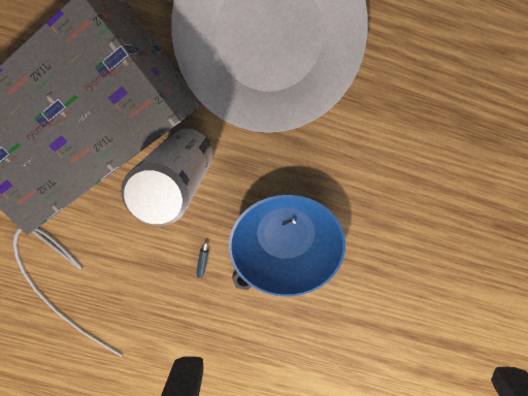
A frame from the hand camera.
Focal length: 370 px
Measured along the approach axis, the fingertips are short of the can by 0.20m.
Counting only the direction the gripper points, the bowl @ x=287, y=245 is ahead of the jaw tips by 0.33m.
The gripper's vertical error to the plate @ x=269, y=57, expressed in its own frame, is 0.05m up.
